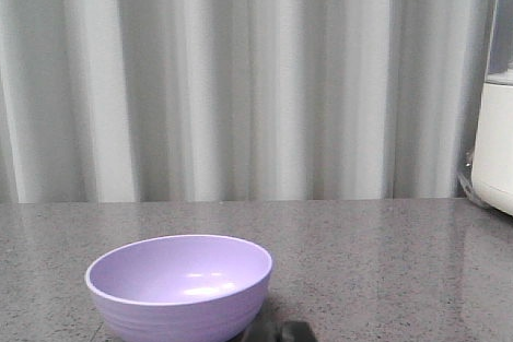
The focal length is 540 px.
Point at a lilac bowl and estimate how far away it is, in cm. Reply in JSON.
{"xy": [182, 293], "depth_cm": 45.2}
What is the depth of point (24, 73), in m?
0.763
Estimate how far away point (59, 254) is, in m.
0.598
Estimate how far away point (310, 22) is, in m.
0.748
